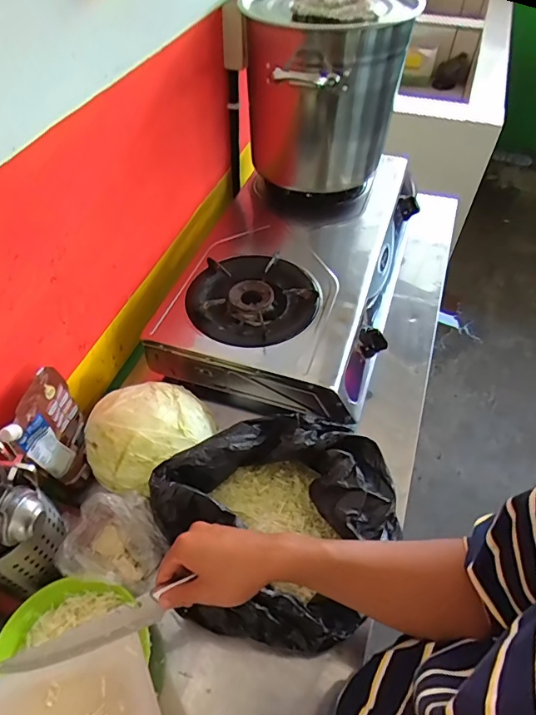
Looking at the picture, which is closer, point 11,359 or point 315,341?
point 11,359

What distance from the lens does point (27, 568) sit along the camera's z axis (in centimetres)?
51.8

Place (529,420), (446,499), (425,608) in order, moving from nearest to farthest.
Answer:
(425,608) < (446,499) < (529,420)

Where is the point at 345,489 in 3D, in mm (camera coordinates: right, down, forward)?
(97, 165, 579)

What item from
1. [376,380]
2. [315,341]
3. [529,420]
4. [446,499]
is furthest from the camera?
[529,420]

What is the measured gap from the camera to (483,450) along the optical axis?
1.60 metres

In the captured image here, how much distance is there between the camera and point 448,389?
5.841 ft

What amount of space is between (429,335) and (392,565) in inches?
23.15

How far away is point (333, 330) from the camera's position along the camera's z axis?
76.3cm

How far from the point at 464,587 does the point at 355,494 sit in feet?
0.59

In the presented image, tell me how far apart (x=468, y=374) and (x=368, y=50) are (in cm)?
136.0

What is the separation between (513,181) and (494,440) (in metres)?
1.35

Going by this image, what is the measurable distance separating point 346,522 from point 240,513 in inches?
5.40

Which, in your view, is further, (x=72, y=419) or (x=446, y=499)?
(x=446, y=499)

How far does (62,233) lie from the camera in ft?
2.01

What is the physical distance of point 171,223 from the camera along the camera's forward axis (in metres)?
0.89

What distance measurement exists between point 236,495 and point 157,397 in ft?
0.59

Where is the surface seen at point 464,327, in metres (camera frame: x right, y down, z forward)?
(0.830, -0.123, 2.015)

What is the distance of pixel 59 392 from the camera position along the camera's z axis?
62.0cm

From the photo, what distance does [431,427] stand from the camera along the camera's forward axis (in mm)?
1649

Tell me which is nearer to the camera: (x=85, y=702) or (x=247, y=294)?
(x=85, y=702)

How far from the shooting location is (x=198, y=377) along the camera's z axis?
769mm

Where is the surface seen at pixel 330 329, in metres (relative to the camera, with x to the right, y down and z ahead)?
(0.101, -0.045, 0.764)
